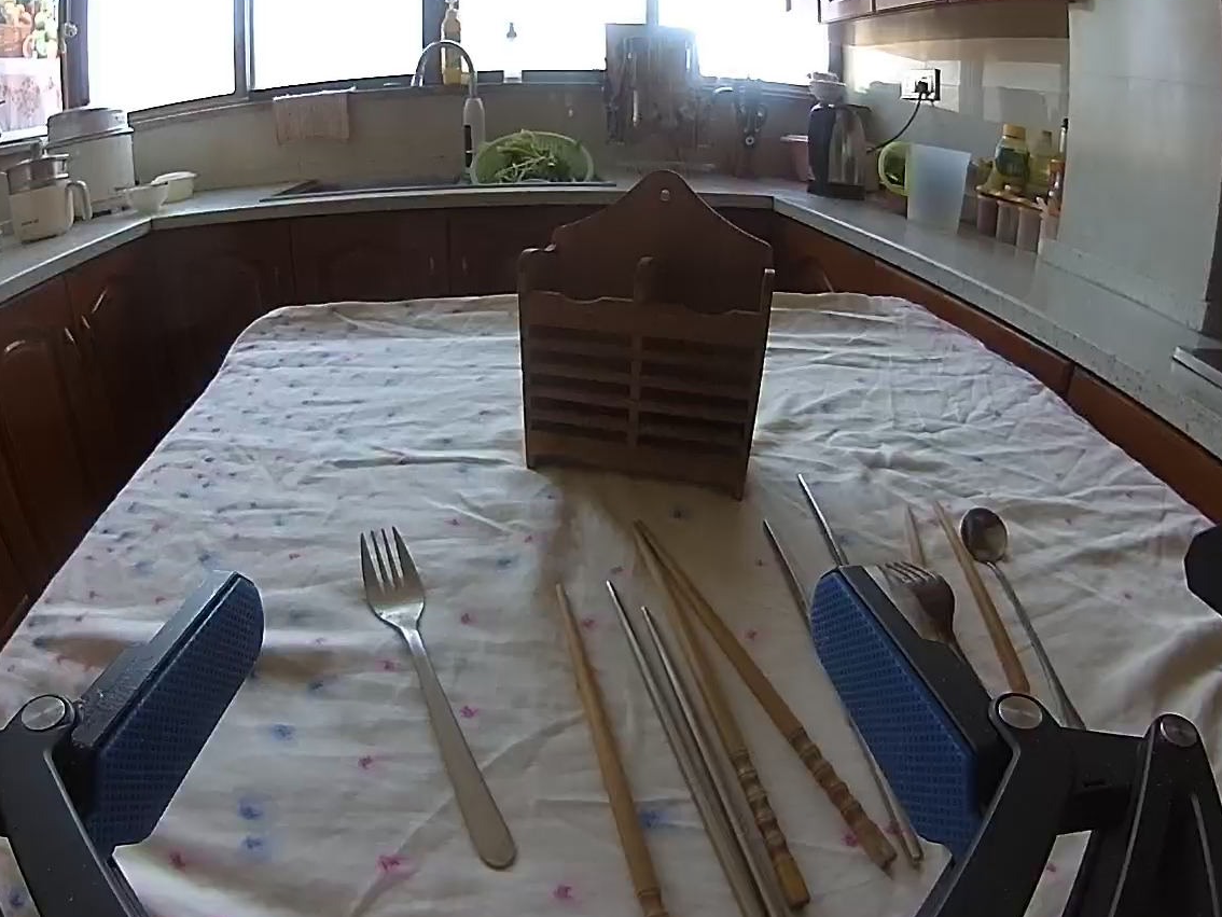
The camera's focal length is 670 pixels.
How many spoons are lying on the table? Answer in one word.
One
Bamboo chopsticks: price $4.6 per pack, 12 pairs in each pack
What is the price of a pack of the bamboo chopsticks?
A pack of the bamboo chopsticks costs $4.6.
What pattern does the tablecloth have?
It is white with small pink and blue marks scattered over it.
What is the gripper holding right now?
Nothing, its jaws are open
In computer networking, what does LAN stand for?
Local area network
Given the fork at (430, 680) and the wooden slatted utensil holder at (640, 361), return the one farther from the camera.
The wooden slatted utensil holder.
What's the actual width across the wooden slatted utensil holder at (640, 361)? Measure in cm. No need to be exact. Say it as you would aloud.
Fifteen centimetres.
